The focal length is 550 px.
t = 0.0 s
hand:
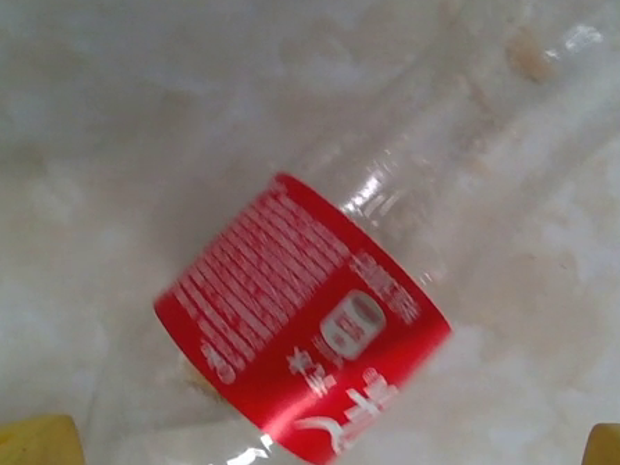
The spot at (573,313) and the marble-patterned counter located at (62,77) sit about 18.5 cm from each other.
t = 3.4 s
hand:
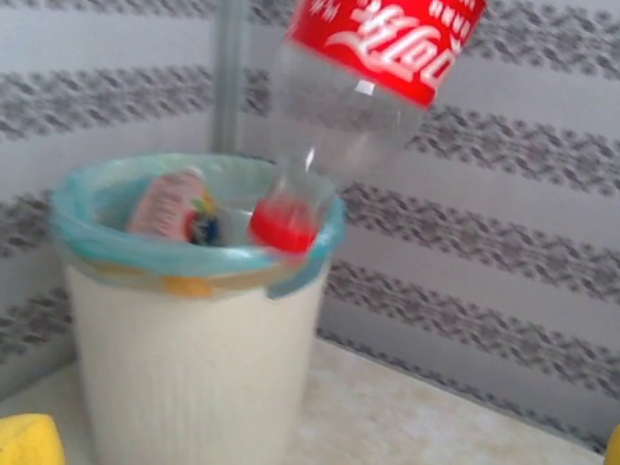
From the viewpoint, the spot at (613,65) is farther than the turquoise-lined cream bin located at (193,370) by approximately 15.4 cm.
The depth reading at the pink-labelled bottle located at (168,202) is 51.4 cm.
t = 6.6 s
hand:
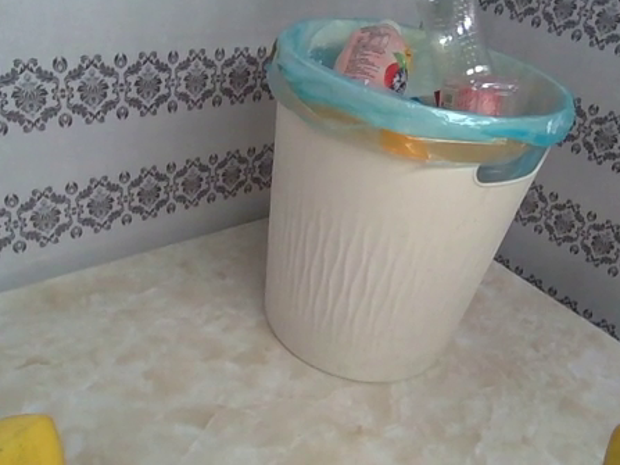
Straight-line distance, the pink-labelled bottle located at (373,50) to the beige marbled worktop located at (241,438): 36.4 cm.
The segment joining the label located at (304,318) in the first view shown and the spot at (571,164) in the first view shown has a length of 12.4 cm.
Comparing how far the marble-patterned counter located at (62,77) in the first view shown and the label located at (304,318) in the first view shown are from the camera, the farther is the marble-patterned counter.
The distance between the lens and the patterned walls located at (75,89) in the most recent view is 54.6 cm.
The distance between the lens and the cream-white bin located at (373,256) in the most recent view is 46.1 cm.
